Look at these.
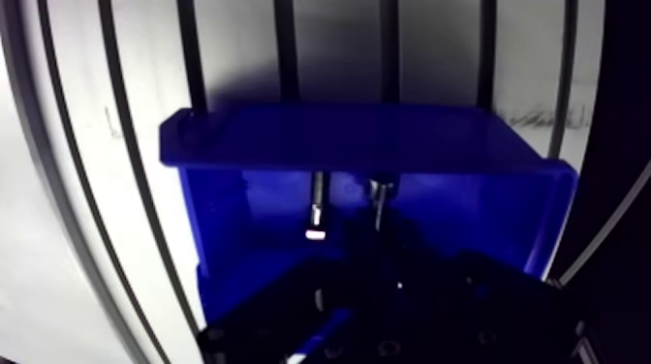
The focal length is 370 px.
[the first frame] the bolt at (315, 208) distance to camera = 8 inches
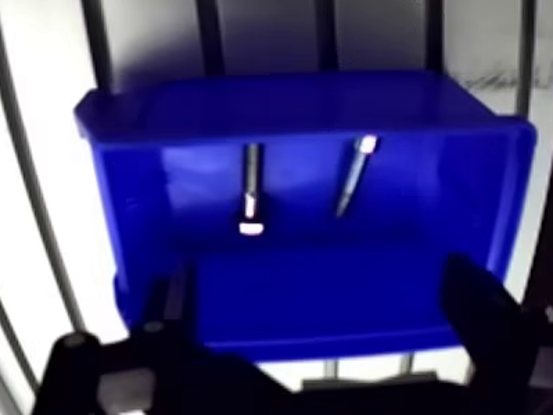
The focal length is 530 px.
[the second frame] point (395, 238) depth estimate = 11 inches
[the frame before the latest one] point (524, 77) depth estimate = 6 inches
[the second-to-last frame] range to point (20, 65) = 7 inches
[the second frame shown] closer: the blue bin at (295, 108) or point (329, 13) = The blue bin at (295, 108)
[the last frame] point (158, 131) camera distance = 7 inches
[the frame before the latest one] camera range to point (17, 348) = 14 inches
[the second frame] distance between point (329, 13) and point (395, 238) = 5 inches
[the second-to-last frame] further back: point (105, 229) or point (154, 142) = Point (105, 229)
